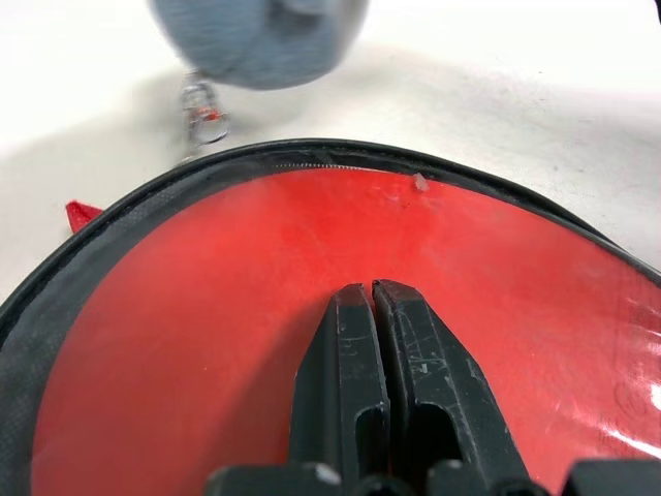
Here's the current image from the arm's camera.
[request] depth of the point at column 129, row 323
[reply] around 0.100 m
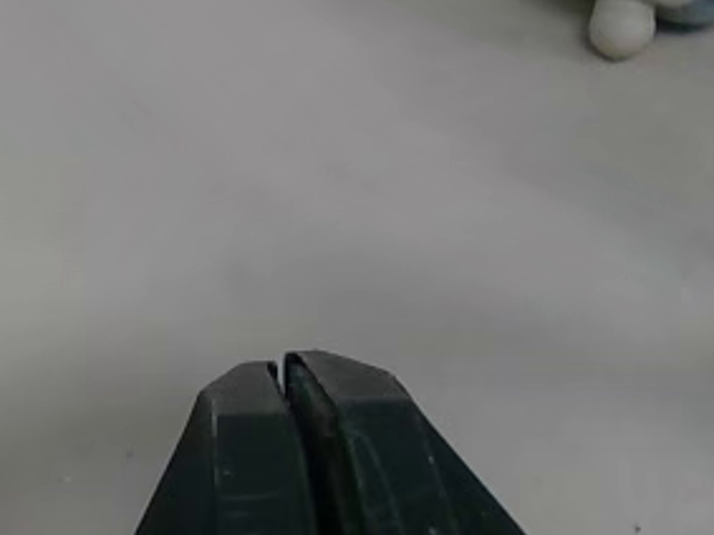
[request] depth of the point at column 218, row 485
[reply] around 0.072 m
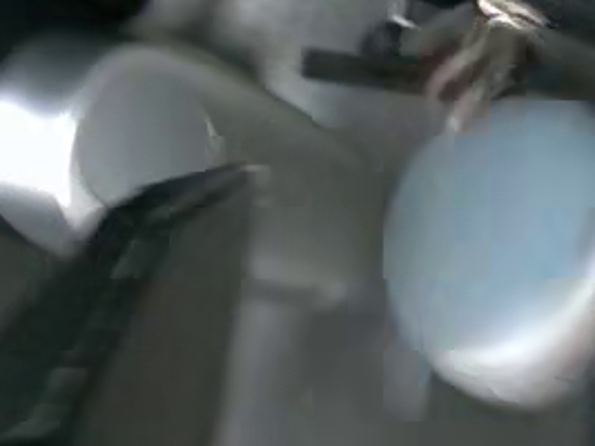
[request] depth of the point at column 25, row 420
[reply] around 0.067 m
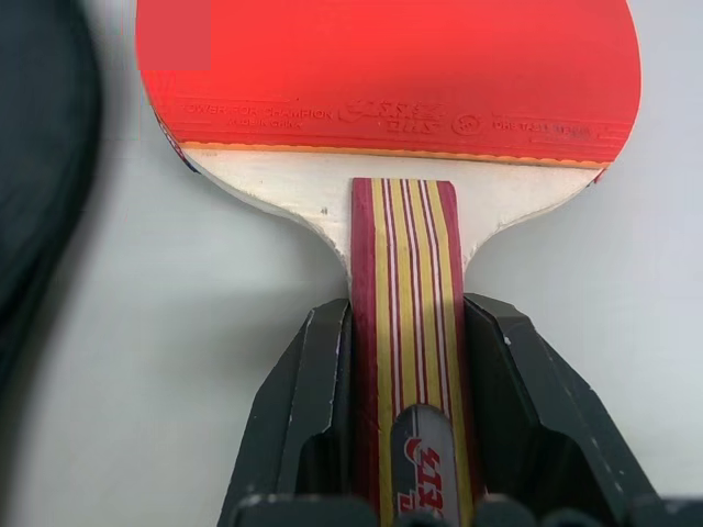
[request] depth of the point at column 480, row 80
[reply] around 0.112 m
